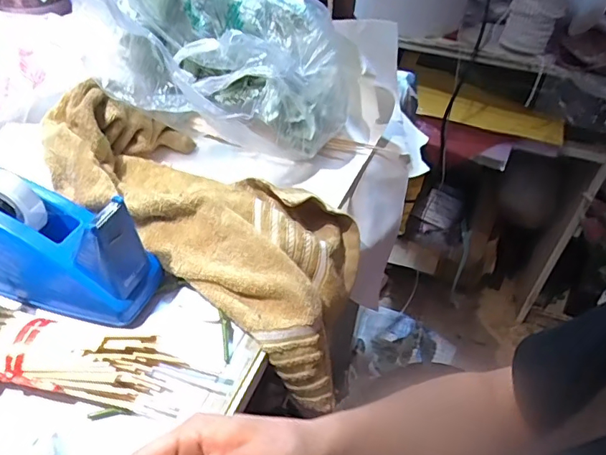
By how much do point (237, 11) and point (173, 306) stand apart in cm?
34.3

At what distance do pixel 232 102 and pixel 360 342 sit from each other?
0.79m

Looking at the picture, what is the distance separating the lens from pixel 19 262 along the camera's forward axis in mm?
430

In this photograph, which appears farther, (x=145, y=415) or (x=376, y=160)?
(x=376, y=160)

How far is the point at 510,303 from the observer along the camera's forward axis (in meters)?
1.46

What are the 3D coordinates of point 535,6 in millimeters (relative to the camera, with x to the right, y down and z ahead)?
(437, -415, 940)

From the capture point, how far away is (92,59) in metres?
0.83

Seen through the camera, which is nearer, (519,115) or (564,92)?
(564,92)

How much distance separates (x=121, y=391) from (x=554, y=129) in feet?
3.25

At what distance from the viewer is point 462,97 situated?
1094 millimetres

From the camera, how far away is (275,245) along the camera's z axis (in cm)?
46.5

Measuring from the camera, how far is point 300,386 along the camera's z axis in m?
0.46

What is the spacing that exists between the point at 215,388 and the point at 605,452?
268mm

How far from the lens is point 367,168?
604mm

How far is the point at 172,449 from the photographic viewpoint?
0.946 ft

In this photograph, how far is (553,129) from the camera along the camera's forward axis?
3.402 feet

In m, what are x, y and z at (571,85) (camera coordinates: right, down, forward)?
(0.499, -0.265, 0.929)

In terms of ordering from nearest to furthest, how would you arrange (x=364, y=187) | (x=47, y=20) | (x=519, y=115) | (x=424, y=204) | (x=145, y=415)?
(x=145, y=415)
(x=364, y=187)
(x=47, y=20)
(x=519, y=115)
(x=424, y=204)

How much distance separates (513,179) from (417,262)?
319mm

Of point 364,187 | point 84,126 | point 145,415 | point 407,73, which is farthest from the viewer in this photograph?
point 407,73

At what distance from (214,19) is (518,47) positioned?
2.175ft

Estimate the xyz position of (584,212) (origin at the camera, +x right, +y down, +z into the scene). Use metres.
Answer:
(0.637, -0.035, 1.131)

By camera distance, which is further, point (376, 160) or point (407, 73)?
point (407, 73)
